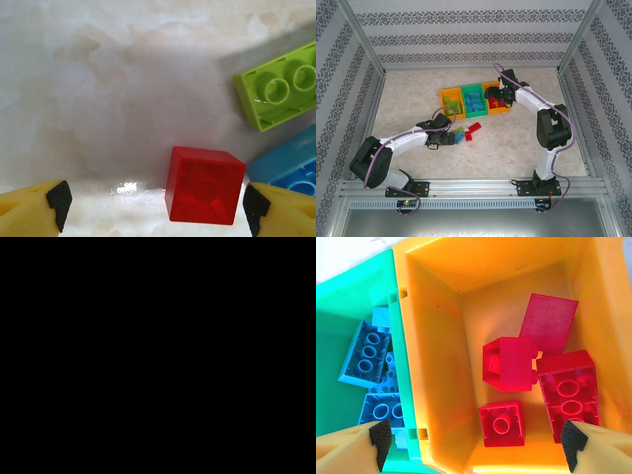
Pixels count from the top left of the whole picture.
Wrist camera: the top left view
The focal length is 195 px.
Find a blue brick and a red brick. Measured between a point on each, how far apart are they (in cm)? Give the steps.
Blue brick: pixel (286, 163), depth ≈ 9.3 cm
Red brick: pixel (205, 185), depth ≈ 9.4 cm
Offset in the image plane ≈ 4.1 cm
Depth offset = 9.4 - 9.3 = 0.1 cm
Distance = √(offset in the image plane² + depth offset²) = √(4.1² + 0.1²) = 4.1 cm
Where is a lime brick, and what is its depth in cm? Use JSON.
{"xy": [279, 91], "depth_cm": 10.0}
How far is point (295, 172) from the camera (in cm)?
9.6
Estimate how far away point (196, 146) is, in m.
0.111
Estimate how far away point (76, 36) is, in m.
0.096
